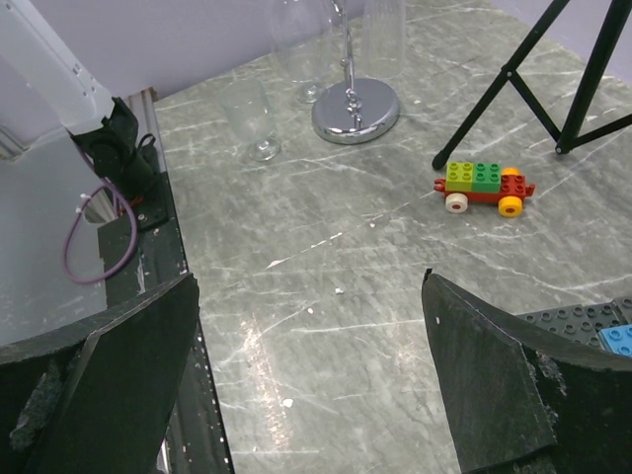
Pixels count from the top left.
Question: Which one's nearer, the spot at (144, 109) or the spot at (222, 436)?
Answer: the spot at (222, 436)

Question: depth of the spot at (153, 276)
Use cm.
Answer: 54 cm

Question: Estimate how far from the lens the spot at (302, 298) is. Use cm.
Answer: 48 cm

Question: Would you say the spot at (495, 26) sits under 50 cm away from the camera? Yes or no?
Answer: no

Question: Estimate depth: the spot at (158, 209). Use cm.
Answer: 61 cm

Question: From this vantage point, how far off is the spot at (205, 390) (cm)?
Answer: 44 cm

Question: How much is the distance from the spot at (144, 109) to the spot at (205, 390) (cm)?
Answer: 61 cm

